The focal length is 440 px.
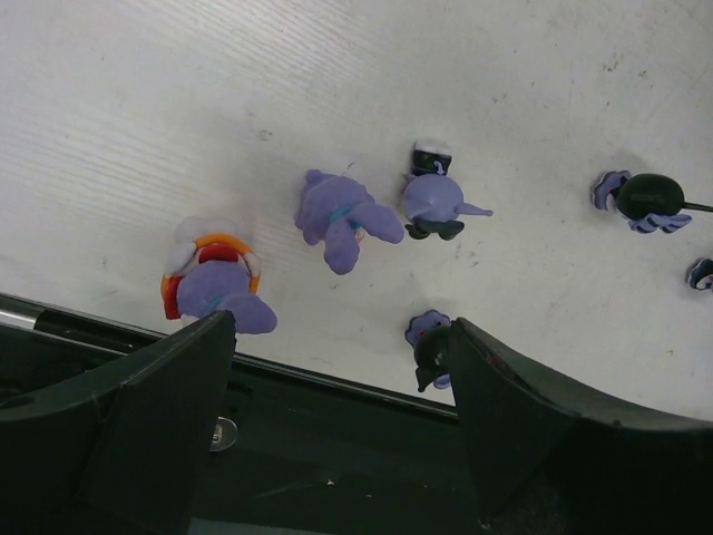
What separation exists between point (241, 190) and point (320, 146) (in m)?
0.052

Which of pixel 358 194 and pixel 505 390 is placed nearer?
pixel 505 390

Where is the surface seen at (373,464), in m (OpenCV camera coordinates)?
(0.016, 0.157, 0.359)

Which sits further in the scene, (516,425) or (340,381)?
(340,381)

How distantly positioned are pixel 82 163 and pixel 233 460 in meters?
0.226

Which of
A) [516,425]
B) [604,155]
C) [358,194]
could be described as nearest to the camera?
[516,425]

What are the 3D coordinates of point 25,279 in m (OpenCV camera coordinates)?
(-0.187, 0.004, 0.246)

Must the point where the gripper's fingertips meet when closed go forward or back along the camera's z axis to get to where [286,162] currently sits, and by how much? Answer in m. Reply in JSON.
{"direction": "forward", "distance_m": 0.104}

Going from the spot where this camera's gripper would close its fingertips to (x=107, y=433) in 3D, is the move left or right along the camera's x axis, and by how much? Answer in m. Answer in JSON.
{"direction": "left", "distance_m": 0.037}

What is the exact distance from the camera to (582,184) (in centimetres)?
30.4

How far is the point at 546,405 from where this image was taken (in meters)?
0.074

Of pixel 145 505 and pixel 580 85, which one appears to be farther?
pixel 580 85

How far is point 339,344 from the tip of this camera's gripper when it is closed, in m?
0.164

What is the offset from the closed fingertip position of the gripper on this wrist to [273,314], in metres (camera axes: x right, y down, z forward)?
(-0.028, 0.000, 0.030)

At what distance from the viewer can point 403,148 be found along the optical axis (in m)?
0.266

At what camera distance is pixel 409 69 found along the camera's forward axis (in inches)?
9.80

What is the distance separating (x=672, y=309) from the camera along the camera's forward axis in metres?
0.371

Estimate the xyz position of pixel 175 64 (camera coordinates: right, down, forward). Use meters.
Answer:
(-0.091, -0.107, 0.222)

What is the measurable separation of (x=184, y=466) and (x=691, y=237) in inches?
15.69

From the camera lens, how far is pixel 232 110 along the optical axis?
23.6 cm

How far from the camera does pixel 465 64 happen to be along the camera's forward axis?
0.836ft

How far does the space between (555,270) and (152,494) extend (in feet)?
1.014

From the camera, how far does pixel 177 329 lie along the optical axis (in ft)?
0.913

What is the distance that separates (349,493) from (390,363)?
12.7 centimetres

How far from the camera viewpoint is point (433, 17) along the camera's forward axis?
24.1 cm

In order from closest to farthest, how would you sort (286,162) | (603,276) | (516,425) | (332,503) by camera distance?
1. (516,425)
2. (286,162)
3. (603,276)
4. (332,503)

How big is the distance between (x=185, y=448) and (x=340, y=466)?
0.886 ft
